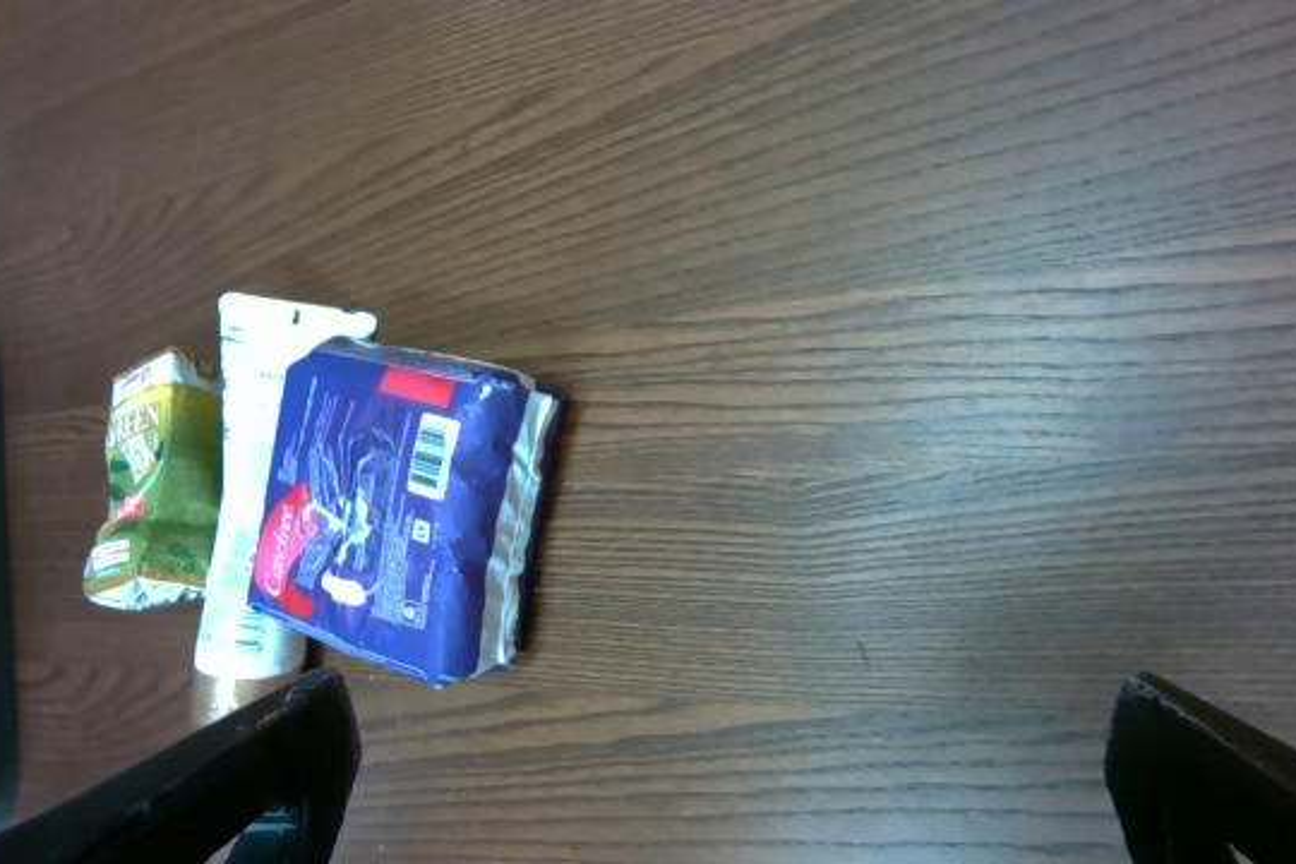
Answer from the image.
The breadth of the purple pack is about thirteen centimetres.
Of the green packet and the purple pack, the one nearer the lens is the purple pack.
